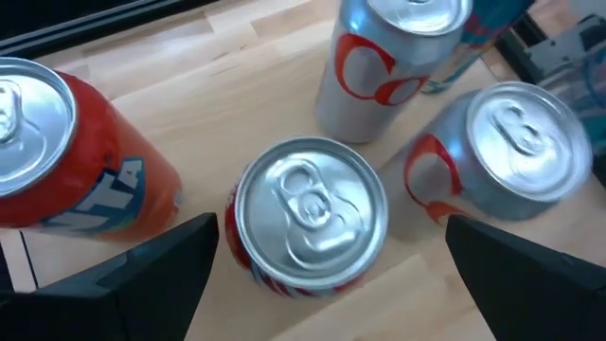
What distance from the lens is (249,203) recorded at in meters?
0.111

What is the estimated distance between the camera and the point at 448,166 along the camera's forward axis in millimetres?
134

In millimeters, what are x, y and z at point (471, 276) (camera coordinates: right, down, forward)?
(51, 32, 94)

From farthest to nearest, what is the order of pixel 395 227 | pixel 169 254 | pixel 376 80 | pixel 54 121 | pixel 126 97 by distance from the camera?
pixel 126 97 → pixel 395 227 → pixel 376 80 → pixel 54 121 → pixel 169 254

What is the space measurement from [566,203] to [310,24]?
0.443 metres

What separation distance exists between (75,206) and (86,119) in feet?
0.111

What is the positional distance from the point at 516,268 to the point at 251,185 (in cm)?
8.4

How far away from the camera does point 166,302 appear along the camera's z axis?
0.243ft

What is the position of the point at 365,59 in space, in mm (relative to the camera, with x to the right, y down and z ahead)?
(30, -58, 154)

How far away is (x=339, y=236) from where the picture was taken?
112 mm

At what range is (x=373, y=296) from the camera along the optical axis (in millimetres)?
362

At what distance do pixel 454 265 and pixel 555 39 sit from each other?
414mm

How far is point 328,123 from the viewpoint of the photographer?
0.235 meters

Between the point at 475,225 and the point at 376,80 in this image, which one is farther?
the point at 376,80

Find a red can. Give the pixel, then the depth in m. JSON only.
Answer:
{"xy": [308, 217], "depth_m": 0.112}

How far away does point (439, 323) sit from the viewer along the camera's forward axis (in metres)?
0.360

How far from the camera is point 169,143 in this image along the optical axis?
23.4 cm
